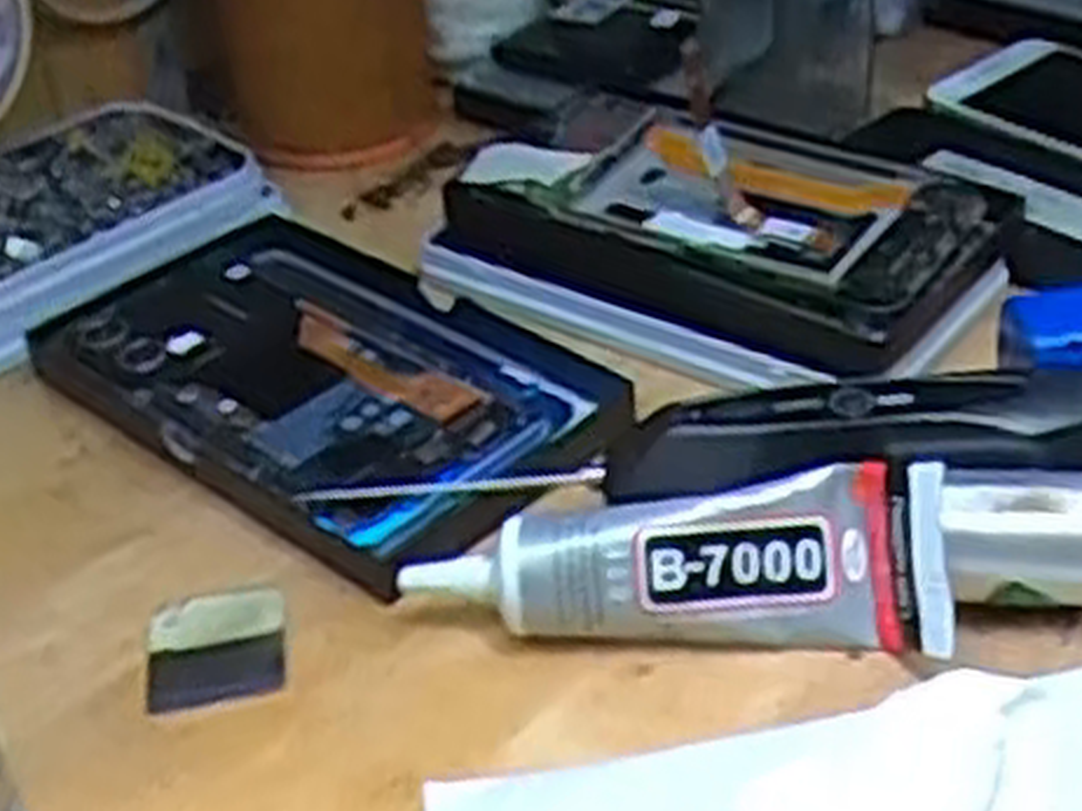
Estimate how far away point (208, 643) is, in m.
0.416
